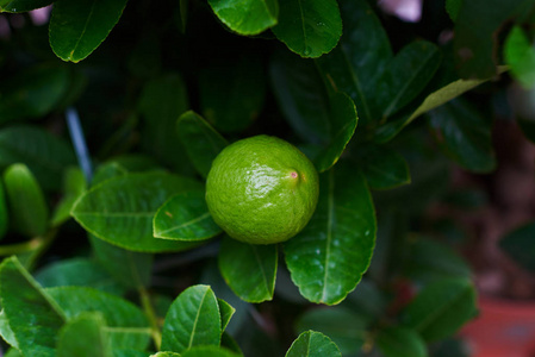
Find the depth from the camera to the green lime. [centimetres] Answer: The green lime sits 30.7 cm from the camera.
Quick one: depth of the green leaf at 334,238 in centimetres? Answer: Seen from the camera, the green leaf at 334,238 lies at a depth of 34.0 cm.
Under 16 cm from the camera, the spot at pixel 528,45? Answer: no
